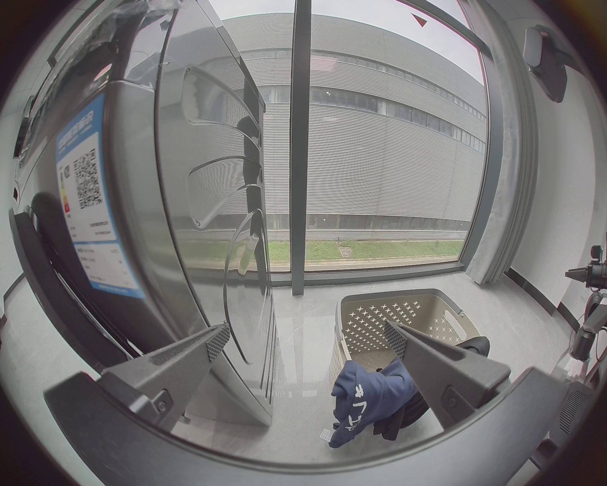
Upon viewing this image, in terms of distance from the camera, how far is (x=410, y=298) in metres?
0.448

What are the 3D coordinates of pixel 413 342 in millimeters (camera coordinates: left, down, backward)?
(-56, 51, -66)

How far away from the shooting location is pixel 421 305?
45.7cm

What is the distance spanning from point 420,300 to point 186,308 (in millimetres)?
605

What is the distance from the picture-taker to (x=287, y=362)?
0.557 meters

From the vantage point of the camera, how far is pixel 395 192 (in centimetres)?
86.3

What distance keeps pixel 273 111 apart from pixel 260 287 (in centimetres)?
73.6

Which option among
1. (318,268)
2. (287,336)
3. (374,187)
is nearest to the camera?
(287,336)

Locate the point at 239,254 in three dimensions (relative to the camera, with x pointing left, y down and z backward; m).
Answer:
(0.089, 0.017, -0.222)

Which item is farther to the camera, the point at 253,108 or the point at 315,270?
the point at 315,270

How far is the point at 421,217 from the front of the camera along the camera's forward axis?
0.945m

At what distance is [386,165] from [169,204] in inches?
38.57

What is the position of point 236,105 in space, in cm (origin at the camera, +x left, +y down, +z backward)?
(8.7, -17.9, -16.6)

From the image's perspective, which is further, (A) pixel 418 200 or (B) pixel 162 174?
(A) pixel 418 200

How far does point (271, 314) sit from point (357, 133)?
2.954 feet

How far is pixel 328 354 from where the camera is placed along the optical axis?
0.591m

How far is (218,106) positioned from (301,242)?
0.667 m

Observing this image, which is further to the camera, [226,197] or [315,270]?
[315,270]

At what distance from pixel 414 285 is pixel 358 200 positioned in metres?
0.704

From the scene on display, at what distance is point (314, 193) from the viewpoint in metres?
0.840

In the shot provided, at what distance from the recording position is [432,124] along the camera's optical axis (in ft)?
2.245

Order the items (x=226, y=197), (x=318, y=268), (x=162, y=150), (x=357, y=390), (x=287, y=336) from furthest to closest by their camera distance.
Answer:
(x=318, y=268) → (x=287, y=336) → (x=357, y=390) → (x=226, y=197) → (x=162, y=150)

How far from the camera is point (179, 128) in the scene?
0.078m
